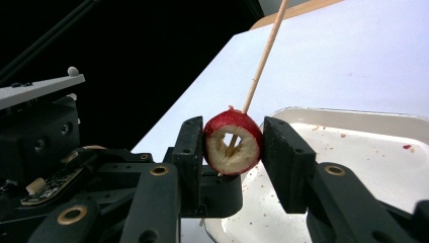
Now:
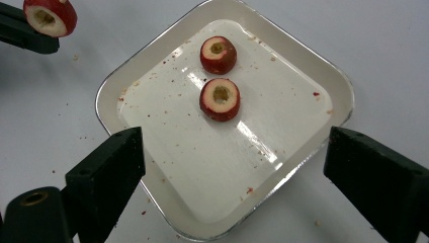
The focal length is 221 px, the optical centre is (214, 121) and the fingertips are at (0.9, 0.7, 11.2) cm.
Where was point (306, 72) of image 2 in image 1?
[382, 132]
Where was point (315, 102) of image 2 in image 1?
[411, 154]
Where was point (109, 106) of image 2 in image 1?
[216, 224]
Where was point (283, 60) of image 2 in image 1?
[353, 132]
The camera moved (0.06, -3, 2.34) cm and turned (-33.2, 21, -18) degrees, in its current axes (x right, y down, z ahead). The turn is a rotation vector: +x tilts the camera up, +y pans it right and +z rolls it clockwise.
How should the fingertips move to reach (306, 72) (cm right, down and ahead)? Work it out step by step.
Same point in image 1: (382, 132)
Lens distortion: small
With the camera's turn undone = (382, 132) rotated by (33.2, -21, 18) degrees = (295, 42)
Parallax in y = 42 - 72 = -30 px
Pixels from centre = 42 - 121 = -79 px
Depth = (focal length * move down - pixels from centre * move ahead) / parallax = (221 * (-3) - (-79) * 2.34) / (-30) = (-663 - (-184.86)) / (-30) = -478.14 / (-30) = 15.9 cm
Right of the camera = (x - centre x) * depth / focal length = (306 - 214) * 15.9 / 221 = 6.6 cm
Down from the camera = (y - centre y) * depth / focal length = (72 - 121) * 15.9 / 221 = -3.5 cm
Offset = (right, down, depth) - fingertips = (6.6, -3.5, 15.9) - (0.9, 0.7, 11.2) = (5.7, -4.2, 4.7) cm
Is that point where the fingertips would close? no
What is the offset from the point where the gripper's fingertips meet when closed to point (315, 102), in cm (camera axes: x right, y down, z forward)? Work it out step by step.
Same point in image 1: (411, 154)
Lens distortion: small
With the camera's turn undone = (411, 154) rotated by (33.2, -21, 18) degrees = (303, 67)
Parallax in y = 67 - 102 = -35 px
Pixels from centre = 67 - 121 = -54 px
Depth = (focal length * move down - pixels from centre * move ahead) / parallax = (221 * (-3) - (-54) * 2.34) / (-35) = (-663 - (-126.36)) / (-35) = -536.64 / (-35) = 15.3 cm
Right of the camera = (x - centre x) * depth / focal length = (315 - 214) * 15.3 / 221 = 7.0 cm
Down from the camera = (y - centre y) * depth / focal length = (102 - 121) * 15.3 / 221 = -1.3 cm
Offset = (right, down, depth) - fingertips = (7.0, -1.3, 15.3) - (0.9, 0.7, 11.2) = (6.1, -2.0, 4.1) cm
Is that point where the fingertips would close? no
